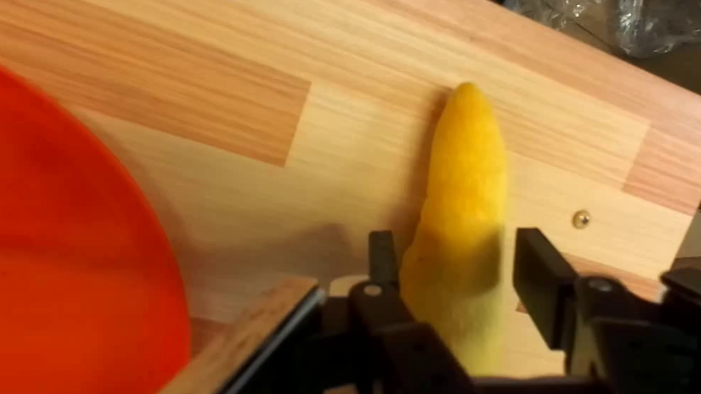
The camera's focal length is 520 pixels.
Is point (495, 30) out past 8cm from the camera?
Yes
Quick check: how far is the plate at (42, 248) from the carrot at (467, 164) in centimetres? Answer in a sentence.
It comes to 14.2cm.
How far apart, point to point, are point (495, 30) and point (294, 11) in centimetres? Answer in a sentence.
I get 7.3cm.
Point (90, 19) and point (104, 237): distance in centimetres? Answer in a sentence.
They're about 6.9cm apart.
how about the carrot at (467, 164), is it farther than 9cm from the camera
Yes
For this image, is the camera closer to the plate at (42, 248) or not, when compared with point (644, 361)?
No
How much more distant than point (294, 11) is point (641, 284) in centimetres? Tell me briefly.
Close to 4.8cm.
